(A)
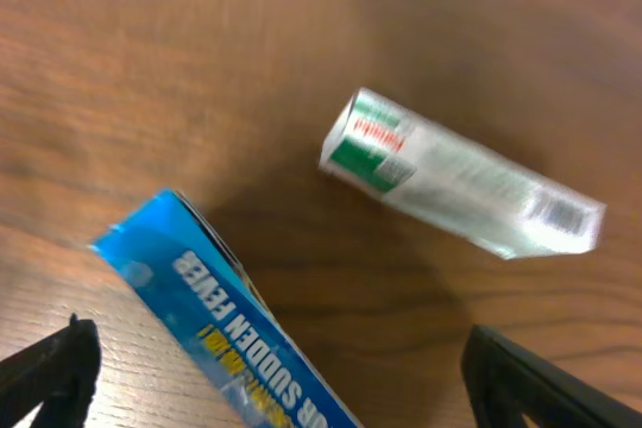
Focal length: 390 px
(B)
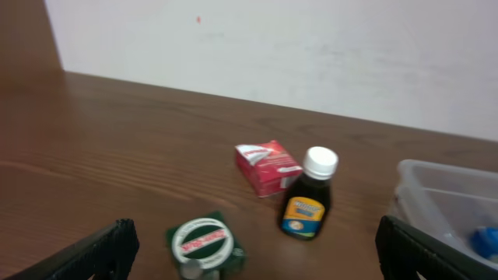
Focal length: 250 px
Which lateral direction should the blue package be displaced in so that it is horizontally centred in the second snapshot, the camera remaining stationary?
left
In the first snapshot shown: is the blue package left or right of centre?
left
